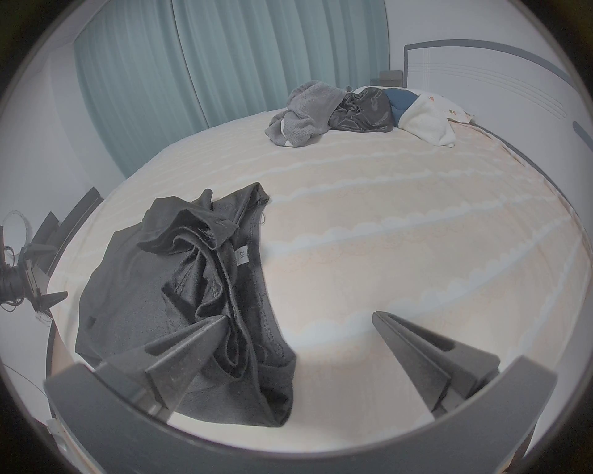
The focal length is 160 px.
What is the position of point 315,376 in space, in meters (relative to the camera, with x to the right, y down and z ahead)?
(0.011, 0.081, 0.075)

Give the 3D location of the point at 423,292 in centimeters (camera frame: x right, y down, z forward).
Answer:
(9.2, 4.0, 9.4)

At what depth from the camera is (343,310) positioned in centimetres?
9.9

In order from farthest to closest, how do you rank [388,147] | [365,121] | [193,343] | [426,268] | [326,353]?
[365,121]
[388,147]
[426,268]
[326,353]
[193,343]

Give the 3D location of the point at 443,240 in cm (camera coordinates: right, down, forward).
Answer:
(13.7, 0.3, 11.6)

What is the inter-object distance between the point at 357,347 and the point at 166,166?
2.410 feet

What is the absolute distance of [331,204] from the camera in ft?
0.556

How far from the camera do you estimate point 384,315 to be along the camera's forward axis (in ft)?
0.263

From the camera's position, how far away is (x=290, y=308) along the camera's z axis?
0.107 meters

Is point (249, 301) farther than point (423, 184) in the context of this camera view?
No

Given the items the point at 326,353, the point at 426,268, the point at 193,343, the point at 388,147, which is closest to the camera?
the point at 193,343

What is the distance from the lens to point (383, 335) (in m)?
0.077

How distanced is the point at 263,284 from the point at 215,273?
0.123ft

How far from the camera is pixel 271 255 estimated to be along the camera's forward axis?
139 millimetres

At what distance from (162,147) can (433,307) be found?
7.223 ft

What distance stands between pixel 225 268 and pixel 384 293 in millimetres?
113

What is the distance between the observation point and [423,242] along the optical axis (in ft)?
0.393

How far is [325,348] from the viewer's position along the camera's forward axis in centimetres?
8.5

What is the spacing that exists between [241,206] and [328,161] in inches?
6.17

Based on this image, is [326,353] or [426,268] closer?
[326,353]

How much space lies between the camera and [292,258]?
134mm

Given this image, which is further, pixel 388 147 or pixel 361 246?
pixel 388 147
